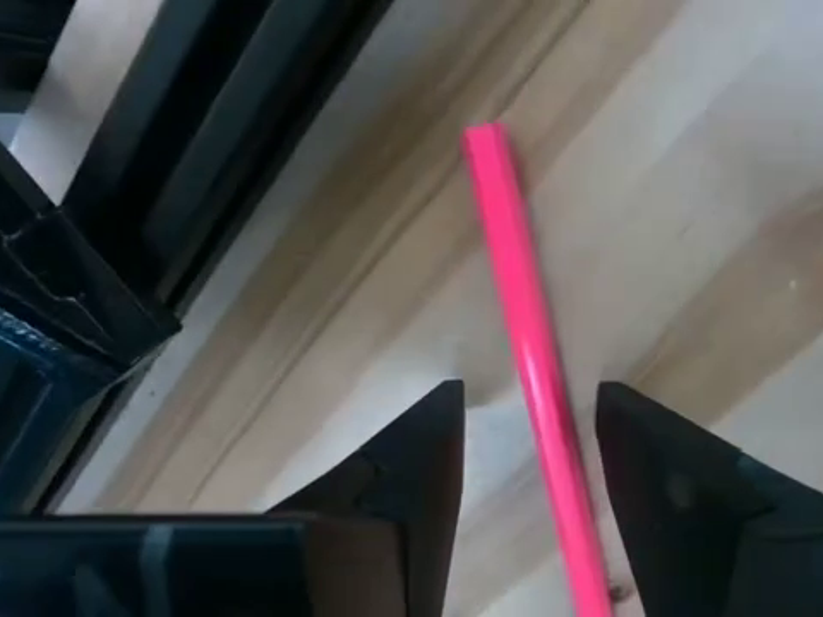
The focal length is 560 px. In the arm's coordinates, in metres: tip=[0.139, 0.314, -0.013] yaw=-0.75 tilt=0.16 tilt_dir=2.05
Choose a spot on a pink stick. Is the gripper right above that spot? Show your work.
Pink stick: pixel (525, 359)
Where the gripper would land: (541, 409)
Gap right in the image ≈ -0.003 m
Gap up in the image ≈ 0.011 m
Image right, in the arm's axes = (cos(yaw), sin(yaw)) = (cos(-0.75), sin(-0.75)) = (0.732, -0.682)
Image up, in the arm's axes = (-sin(yaw), cos(yaw)) = (0.682, 0.732)
Move = gap right * image right + gap up * image up = -0.003 * (0.732, -0.682) + 0.011 * (0.682, 0.732) = (0.005, 0.010) m
New position = tip + move = (0.139, 0.314) + (0.005, 0.010) = (0.144, 0.324) m
Distance to move = sqrt(0.005^2 + 0.010^2) = 0.011 m
Lined up (within 0.02 m)? 0.011 < 0.02, so yes
